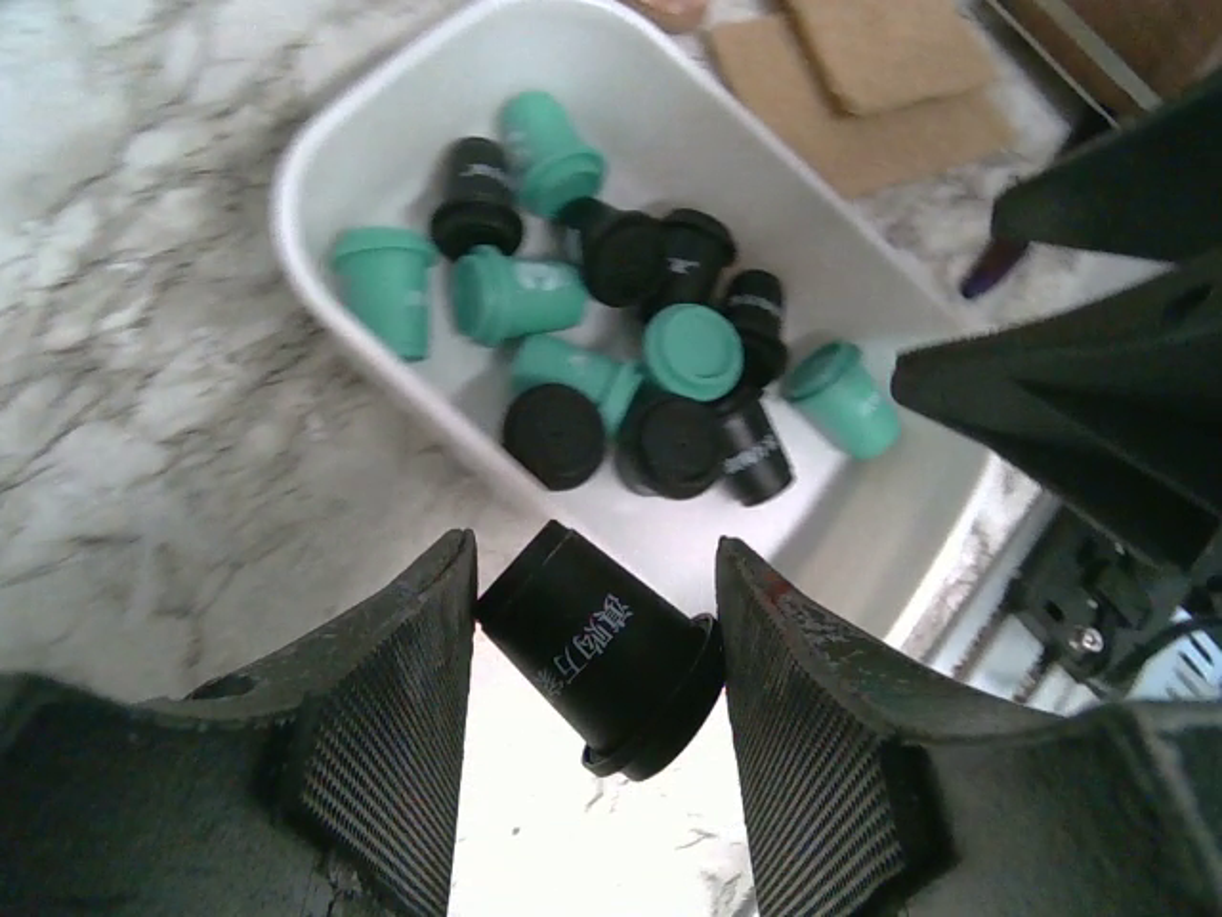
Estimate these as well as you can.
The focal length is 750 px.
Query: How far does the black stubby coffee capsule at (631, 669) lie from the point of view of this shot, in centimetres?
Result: About 13.0 centimetres
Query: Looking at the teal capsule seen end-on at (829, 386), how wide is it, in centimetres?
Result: About 2.9 centimetres
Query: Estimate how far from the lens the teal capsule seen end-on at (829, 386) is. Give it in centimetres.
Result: About 29.8 centimetres
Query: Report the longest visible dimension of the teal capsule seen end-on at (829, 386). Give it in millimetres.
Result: About 50 millimetres
